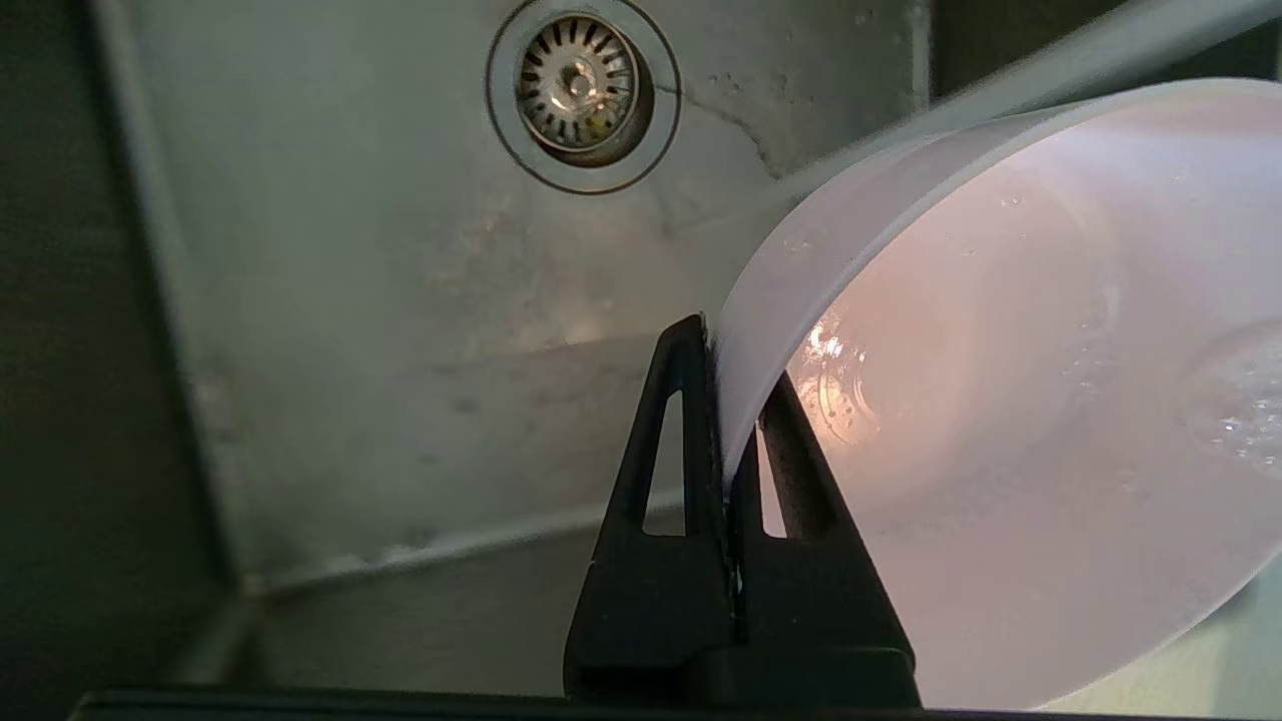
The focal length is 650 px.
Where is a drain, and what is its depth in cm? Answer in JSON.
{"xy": [585, 121], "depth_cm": 40.1}
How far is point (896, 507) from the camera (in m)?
0.191
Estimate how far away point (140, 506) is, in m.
0.296
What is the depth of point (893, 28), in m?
0.438
